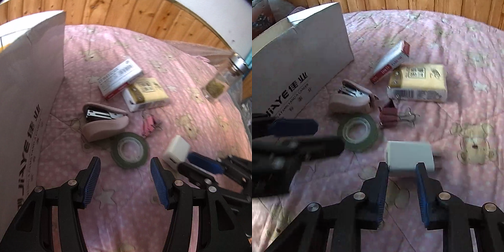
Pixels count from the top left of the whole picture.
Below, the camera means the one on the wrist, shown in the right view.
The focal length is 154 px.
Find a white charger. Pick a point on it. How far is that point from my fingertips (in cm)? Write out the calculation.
Where the fingertips would meet: pixel (402, 169), depth ≈ 12.9 cm
White charger: pixel (410, 155), depth ≈ 12.7 cm
Forward = object depth - fingertip depth = 12.7 - 12.9 = -0.2 cm
Right of the fingertips ≈ 0.7 cm
Down from the fingertips ≈ -1.3 cm
Total distance = √(forward² + right² + down²) = √((-0.2)² + 0.7² + (-1.3)²) = 1.5 cm
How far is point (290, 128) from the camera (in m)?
0.13
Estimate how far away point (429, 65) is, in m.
0.20
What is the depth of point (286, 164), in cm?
6.0
